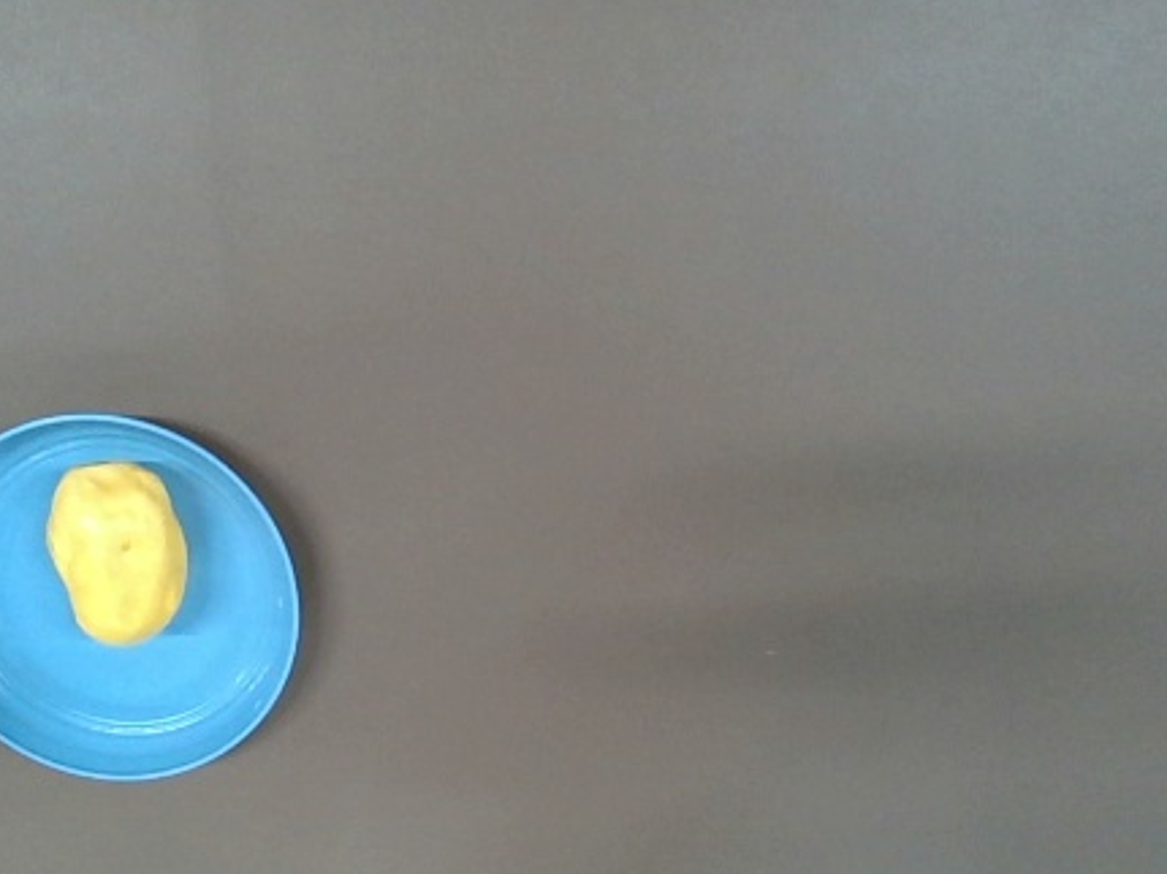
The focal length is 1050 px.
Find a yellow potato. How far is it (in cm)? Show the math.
Position in the image: (118, 552)
Opposite edges: (87, 469), (152, 632)
Size in the image = √((152 - 87)² + (632 - 469)²) = 175 px
Actual size ≈ 8.5 cm
Distance = focal length · actual size / size in the image = 1050 · 8.5 / 175 = 51.0 cm
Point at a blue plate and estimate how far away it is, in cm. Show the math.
Position in the image: (93, 709)
Opposite edges: (107, 416), (107, 777)
Size in the image = 777 - 416 = 361 px
Actual size ≈ 19.6 cm
Distance = focal length · actual size / size in the image = 1050 · 19.6 / 361 = 57.0 cm
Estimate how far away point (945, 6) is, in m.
0.468
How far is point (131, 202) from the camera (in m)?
0.500
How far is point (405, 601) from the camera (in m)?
0.553
